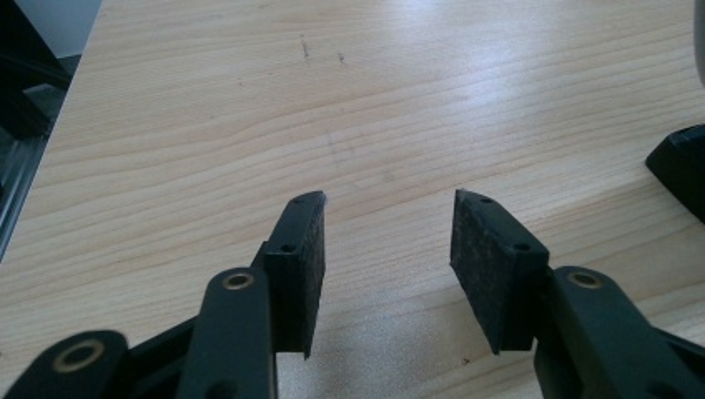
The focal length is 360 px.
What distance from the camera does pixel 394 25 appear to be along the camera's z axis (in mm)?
249

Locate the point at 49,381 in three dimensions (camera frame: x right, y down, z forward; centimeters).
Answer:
(-4.2, 2.5, 4.9)

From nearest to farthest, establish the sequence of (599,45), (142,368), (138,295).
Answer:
(142,368) → (138,295) → (599,45)

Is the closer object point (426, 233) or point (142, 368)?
point (142, 368)

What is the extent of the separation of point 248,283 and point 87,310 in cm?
11.0

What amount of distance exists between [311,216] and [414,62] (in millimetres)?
166

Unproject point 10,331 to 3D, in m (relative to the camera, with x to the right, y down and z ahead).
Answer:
(-0.128, 0.049, 0.134)

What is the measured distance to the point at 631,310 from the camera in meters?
0.059

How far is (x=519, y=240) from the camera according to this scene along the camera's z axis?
7.5 cm

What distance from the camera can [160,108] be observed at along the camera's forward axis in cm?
20.9

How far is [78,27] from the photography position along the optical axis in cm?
121.1

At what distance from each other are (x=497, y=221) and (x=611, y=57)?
197mm

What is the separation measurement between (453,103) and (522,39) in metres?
0.082

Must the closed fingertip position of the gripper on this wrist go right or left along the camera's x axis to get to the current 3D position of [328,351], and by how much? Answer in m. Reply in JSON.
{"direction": "left", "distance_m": 0.018}

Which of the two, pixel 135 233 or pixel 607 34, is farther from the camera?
pixel 607 34

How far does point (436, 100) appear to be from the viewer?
0.651ft

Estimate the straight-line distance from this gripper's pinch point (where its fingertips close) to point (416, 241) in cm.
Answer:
3.7

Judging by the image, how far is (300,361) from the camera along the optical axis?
121 mm

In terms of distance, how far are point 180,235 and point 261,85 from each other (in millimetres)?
106

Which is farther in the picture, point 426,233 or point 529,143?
point 529,143

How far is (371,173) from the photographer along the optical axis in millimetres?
169

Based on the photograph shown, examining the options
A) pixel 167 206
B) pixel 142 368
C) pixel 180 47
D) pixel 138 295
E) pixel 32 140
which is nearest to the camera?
pixel 142 368

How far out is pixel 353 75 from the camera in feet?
0.711

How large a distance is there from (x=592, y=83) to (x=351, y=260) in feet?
0.556

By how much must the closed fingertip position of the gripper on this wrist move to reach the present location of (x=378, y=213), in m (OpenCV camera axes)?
(0.001, -0.001, 0.042)

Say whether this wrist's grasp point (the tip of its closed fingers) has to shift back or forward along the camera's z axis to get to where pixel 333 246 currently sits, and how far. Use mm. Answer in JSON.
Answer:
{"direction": "forward", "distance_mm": 33}

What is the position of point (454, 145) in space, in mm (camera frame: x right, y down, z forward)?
(50, -26, 176)
